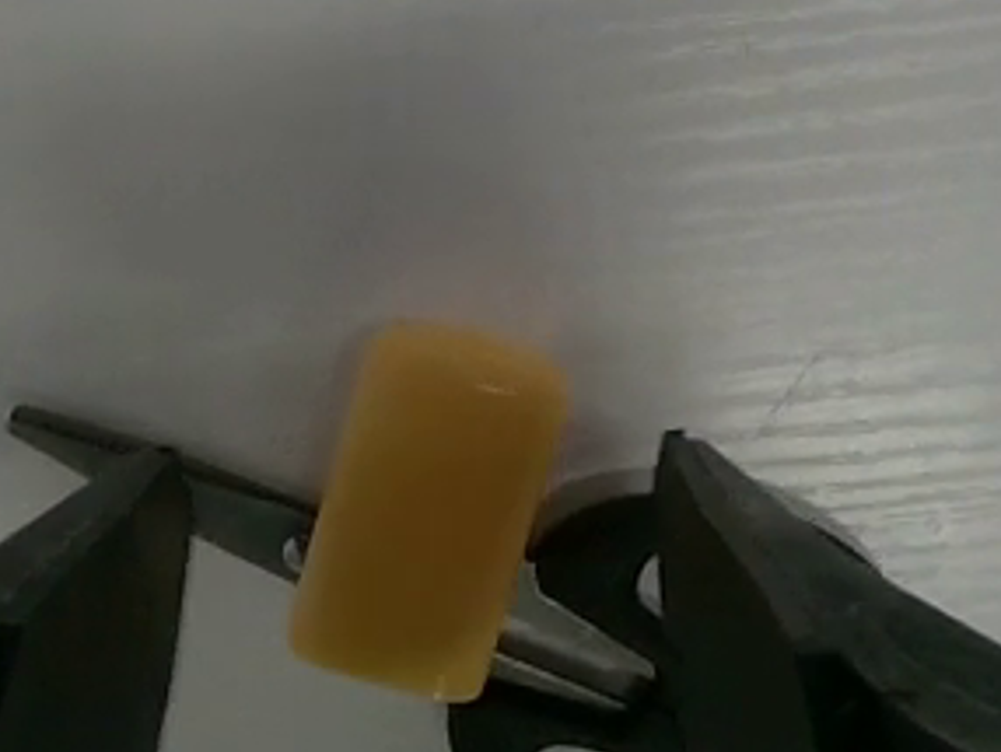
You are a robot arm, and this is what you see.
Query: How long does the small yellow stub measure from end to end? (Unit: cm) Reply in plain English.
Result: Lengthwise, the small yellow stub comes in at around 4.3cm.
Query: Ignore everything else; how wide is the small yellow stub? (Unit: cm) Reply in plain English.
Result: From the image, the width of the small yellow stub is estimated at 2.4cm.
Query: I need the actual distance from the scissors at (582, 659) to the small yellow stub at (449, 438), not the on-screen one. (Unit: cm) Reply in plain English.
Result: Straight-line distance, the scissors at (582, 659) to the small yellow stub at (449, 438): 4.2cm.
